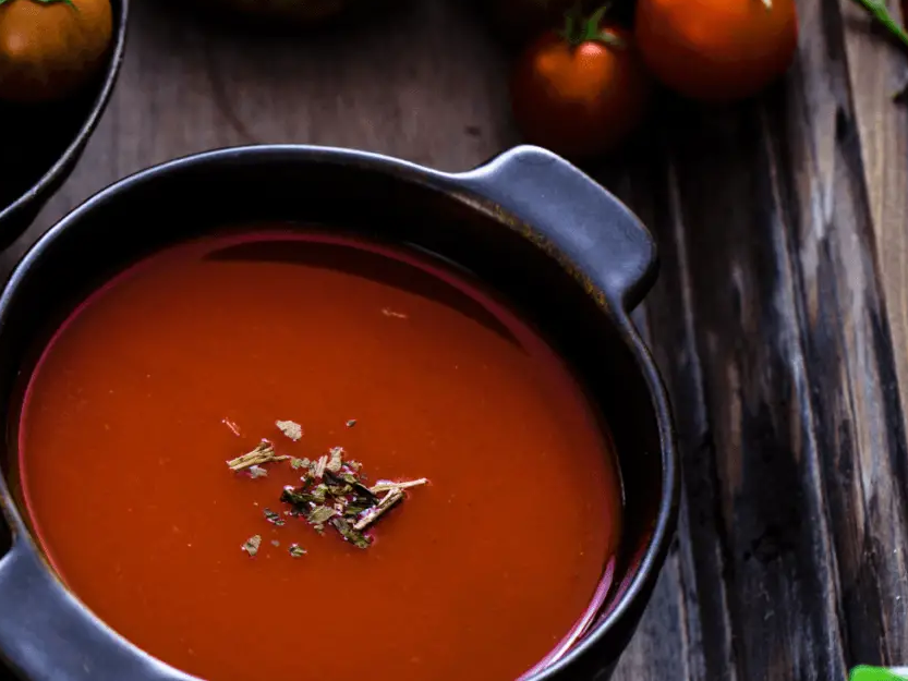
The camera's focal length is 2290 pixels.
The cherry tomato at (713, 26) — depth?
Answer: 18.2in.
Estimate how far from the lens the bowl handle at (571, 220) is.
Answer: 16.0in.
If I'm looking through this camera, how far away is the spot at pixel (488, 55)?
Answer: 19.7in.
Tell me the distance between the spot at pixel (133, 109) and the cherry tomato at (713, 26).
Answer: 4.8in.
